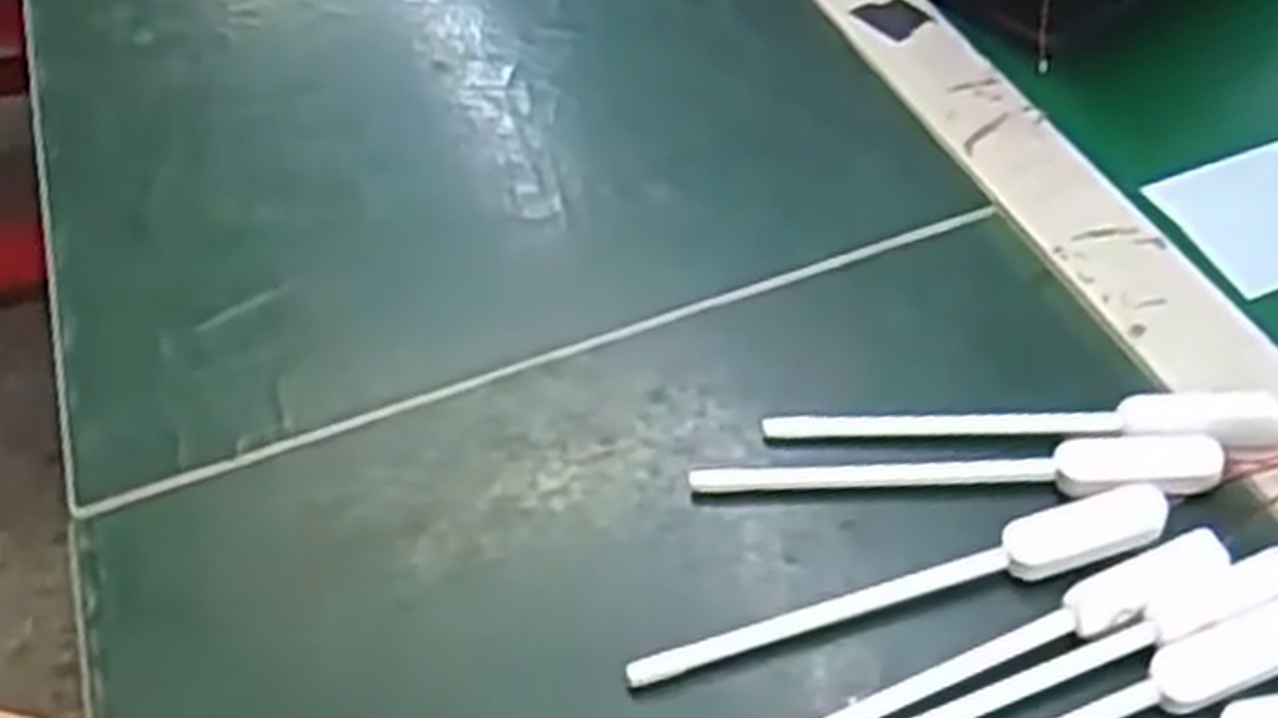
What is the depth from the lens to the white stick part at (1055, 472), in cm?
39.6
